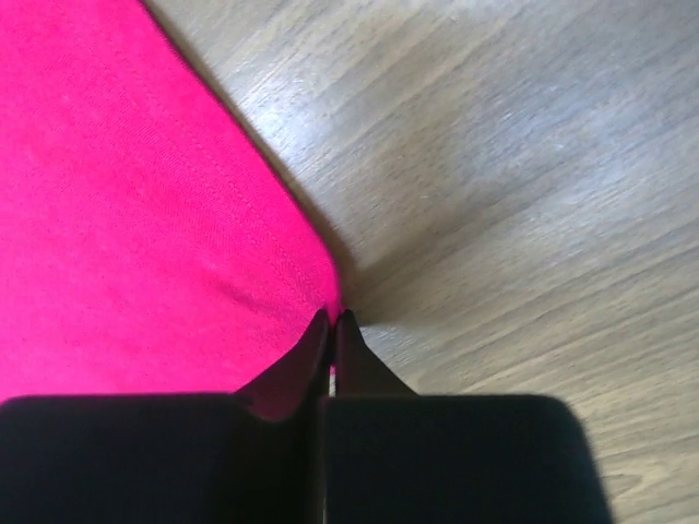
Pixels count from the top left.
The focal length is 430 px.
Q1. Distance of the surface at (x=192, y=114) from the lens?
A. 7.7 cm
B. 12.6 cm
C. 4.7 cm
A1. B.

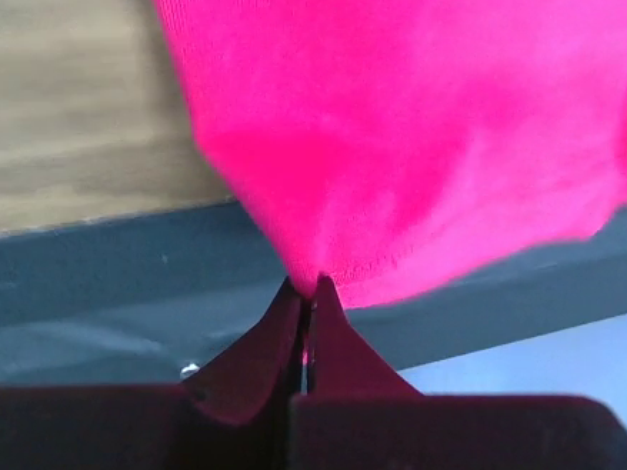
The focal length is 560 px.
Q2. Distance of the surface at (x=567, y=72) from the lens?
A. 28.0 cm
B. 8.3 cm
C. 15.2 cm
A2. C.

